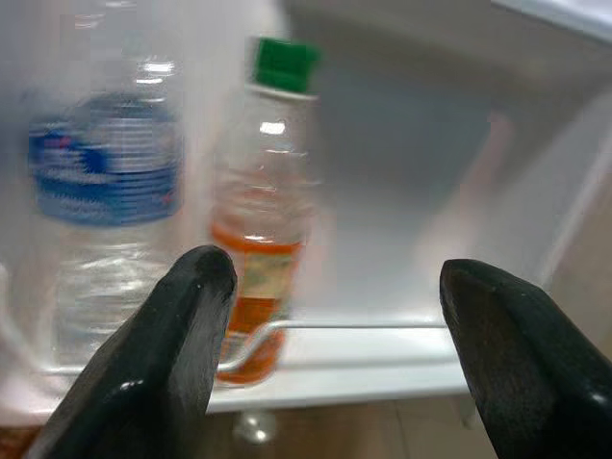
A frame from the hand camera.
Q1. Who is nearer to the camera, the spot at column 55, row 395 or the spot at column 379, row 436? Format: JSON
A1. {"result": "spot at column 55, row 395"}

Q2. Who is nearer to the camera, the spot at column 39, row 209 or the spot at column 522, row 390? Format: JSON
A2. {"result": "spot at column 522, row 390"}

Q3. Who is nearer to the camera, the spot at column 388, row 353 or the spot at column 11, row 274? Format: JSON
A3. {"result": "spot at column 11, row 274"}

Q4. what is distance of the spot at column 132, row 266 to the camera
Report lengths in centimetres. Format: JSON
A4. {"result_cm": 19.0}

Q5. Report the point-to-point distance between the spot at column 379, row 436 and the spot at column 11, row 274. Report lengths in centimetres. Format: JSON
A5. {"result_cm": 96.6}

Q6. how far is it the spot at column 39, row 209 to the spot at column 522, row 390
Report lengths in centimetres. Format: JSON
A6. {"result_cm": 18.5}

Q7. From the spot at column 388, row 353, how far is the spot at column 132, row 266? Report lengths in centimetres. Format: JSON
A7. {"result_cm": 19.5}

